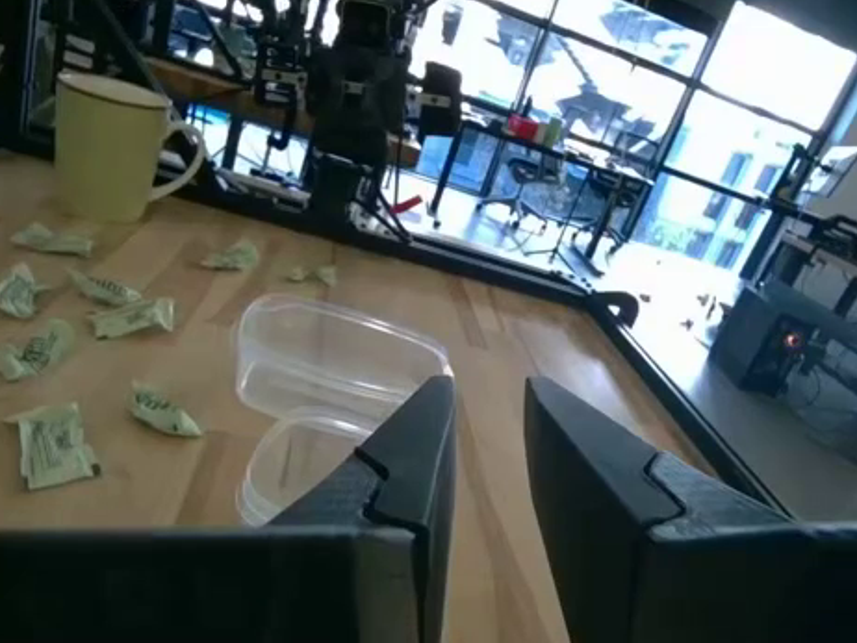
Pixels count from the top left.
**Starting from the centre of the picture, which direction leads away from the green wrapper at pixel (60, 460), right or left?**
Right.

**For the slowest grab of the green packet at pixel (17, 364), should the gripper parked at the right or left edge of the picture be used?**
Right.

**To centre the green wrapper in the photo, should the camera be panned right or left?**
Left.

